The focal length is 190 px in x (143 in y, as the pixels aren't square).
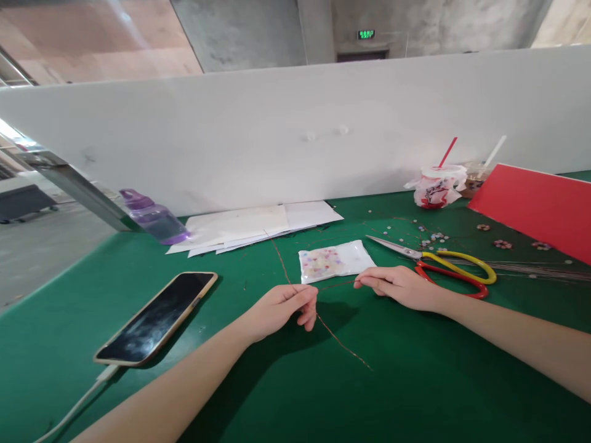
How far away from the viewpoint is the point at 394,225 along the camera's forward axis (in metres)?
0.434

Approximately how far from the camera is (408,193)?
0.567 m

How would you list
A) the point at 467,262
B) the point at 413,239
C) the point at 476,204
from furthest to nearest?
the point at 476,204 → the point at 413,239 → the point at 467,262

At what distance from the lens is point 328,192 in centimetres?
59.8

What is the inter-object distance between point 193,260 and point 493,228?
67.5 centimetres

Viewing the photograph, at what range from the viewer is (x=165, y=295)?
37.7 cm

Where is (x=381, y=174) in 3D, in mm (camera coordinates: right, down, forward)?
(258, -185, 536)

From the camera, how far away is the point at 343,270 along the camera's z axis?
1.121 ft

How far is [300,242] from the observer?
45.0 centimetres

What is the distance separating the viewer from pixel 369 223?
46.1 cm

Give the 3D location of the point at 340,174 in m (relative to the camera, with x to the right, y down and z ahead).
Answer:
(0.139, -0.190, 0.573)

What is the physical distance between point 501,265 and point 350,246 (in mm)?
266

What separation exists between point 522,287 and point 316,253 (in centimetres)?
34.1

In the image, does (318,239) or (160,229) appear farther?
(160,229)

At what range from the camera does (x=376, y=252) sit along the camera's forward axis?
0.366m

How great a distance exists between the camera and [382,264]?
341 mm

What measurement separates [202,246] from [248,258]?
0.147 metres

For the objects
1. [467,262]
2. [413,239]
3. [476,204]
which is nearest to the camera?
[467,262]

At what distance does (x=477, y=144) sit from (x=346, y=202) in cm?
41.6

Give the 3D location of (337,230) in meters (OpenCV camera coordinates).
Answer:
(0.106, 0.030, 0.462)

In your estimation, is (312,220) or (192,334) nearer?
(192,334)

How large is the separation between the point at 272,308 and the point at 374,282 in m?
0.141

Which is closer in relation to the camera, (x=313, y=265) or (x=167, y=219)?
(x=313, y=265)
